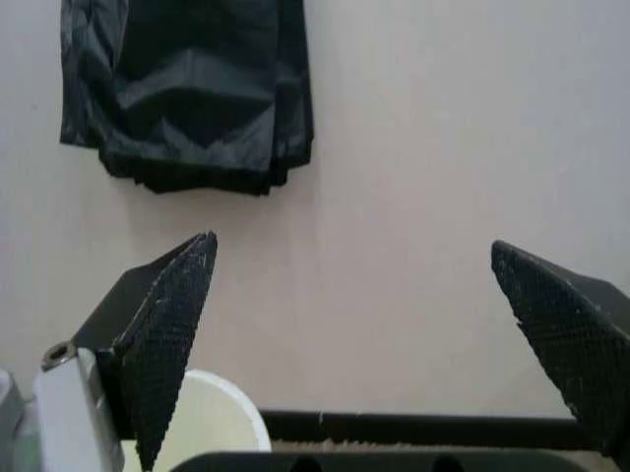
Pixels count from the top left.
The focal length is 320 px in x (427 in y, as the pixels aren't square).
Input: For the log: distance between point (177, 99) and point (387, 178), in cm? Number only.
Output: 33.5
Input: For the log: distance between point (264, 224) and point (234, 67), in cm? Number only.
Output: 20.4
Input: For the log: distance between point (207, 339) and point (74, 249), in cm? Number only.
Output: 27.4
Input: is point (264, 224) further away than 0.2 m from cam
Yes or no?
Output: yes
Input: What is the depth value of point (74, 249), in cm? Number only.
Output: 59.4
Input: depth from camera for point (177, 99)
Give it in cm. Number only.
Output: 43.8
